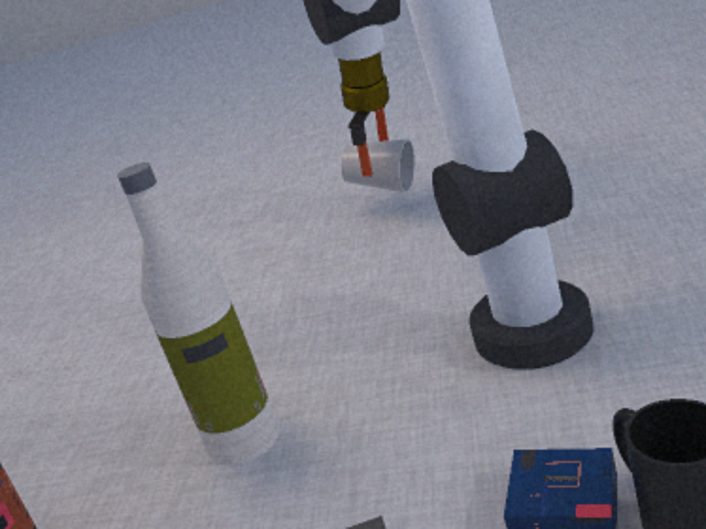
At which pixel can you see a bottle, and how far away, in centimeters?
[199,331], 76.2 centimeters

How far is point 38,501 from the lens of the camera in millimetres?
864

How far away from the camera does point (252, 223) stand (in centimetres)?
136.7

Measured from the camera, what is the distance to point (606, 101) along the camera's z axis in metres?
1.408

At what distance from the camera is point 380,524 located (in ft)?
2.309

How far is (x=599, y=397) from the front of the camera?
77.0cm

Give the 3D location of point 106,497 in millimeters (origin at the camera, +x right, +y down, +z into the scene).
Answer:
(-242, 229, 839)

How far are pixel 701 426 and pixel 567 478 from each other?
11.0cm

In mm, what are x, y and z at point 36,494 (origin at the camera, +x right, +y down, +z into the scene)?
(-326, 236, 876)

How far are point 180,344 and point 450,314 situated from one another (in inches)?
12.95

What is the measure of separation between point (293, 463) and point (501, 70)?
1.340 ft

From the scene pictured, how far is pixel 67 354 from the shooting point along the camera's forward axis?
3.736ft

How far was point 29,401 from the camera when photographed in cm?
105.3

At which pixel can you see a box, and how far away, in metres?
(563, 495), 0.644 metres

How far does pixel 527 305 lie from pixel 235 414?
0.977ft

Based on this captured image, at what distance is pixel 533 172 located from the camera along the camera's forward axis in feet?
2.515
